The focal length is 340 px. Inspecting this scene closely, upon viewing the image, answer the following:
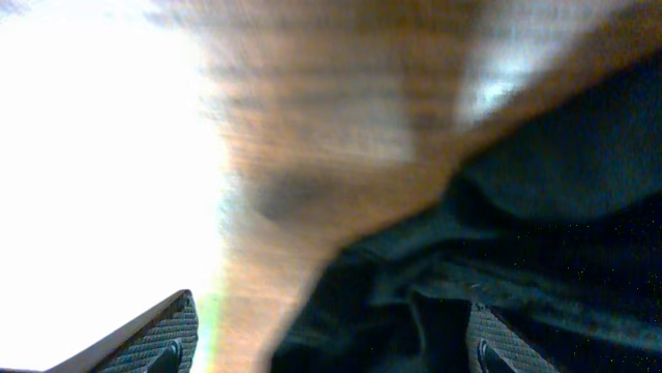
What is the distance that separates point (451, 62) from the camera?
6.5 cm

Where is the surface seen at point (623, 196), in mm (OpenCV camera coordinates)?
(73, 2, 83)

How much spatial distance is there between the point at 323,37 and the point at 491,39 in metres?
0.031

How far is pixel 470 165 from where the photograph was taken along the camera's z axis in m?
0.084

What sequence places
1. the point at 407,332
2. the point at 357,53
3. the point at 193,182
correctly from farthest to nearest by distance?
the point at 407,332, the point at 193,182, the point at 357,53

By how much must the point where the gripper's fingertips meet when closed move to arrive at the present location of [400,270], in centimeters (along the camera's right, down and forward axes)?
(2.5, -0.5, 2.2)

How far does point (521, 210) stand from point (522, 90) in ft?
0.122

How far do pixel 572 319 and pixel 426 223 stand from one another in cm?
6.9

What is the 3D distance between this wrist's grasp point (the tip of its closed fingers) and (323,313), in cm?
5.5

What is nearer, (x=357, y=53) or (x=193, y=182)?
(x=357, y=53)

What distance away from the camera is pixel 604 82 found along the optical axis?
0.214ft

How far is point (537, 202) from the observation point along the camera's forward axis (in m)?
0.088

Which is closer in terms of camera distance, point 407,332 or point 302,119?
point 302,119

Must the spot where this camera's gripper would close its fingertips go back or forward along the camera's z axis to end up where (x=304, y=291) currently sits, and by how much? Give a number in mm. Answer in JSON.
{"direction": "forward", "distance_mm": 42}

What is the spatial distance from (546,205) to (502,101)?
0.037 metres

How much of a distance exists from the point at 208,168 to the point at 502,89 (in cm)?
7.4

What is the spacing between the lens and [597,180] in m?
0.081

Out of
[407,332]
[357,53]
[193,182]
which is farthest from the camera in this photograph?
[407,332]

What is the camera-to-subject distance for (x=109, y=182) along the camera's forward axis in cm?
9.9

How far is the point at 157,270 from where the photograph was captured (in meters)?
0.136

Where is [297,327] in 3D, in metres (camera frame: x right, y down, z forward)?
(-0.016, 0.066, 0.158)

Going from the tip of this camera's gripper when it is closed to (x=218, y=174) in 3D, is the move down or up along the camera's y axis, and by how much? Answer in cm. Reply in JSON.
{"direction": "up", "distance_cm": 3.7}

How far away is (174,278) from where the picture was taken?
0.456ft

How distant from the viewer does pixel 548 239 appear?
0.100 meters

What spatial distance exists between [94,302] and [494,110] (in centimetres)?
19.1

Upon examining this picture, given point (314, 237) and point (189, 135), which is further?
point (314, 237)

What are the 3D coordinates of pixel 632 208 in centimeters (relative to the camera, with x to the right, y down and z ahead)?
(7.8, 0.6, 8.6)
